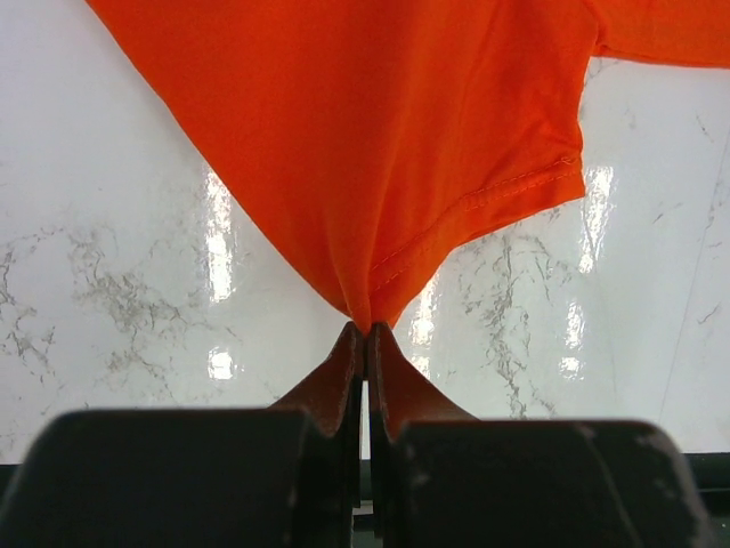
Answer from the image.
Tell me the distance between the camera and the cloth at (378, 137).
(1) 45 millimetres
(2) 305 millimetres
(3) 85 millimetres
(4) 161 millimetres

(4) 161 millimetres

Estimate how far the cloth at (378, 137) lies from the surface at (281, 292) in the physical scene.
(1) 113 millimetres
(2) 76 millimetres

(2) 76 millimetres

What's the distance to the surface at (485, 293) from the camera position?
(1) 203 millimetres
(2) 382 millimetres

(1) 203 millimetres

Find the distance between the surface at (647, 160) and the camera.
(1) 199 millimetres
(2) 98 millimetres

(1) 199 millimetres

Estimate how far the surface at (181, 321) lies from the surface at (507, 135) in the physical scene.
(1) 84 millimetres
(2) 155 millimetres
(3) 25 millimetres
(4) 46 millimetres

(2) 155 millimetres

Depth to the surface at (507, 135), please.
(1) 93 millimetres
(2) 181 millimetres

(2) 181 millimetres

Tell me the distance from the viewpoint to the surface at (87, 391).
(1) 94 millimetres
(2) 189 millimetres

(2) 189 millimetres

camera to the surface at (181, 321) distance pls
(1) 188 millimetres
(2) 123 millimetres
(3) 288 millimetres
(4) 442 millimetres

(1) 188 millimetres

